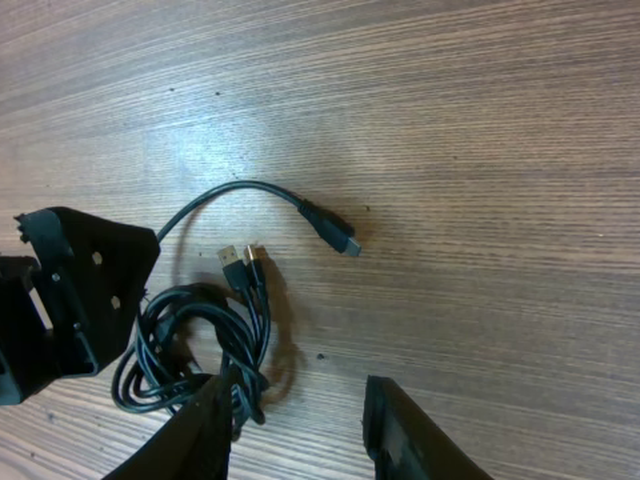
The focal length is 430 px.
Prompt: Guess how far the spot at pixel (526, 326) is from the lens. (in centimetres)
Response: Estimated at 25.6 cm.

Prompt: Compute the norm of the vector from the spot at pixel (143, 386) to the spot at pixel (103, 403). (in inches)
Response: 2.4 in or so.

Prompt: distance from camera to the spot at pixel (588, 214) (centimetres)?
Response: Approximately 24.1 cm.

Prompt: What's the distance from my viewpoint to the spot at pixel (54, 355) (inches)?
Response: It's 6.7 in away.

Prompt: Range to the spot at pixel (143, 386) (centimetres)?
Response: Maybe 35.7 cm.

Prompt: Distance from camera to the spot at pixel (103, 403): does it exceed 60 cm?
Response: No

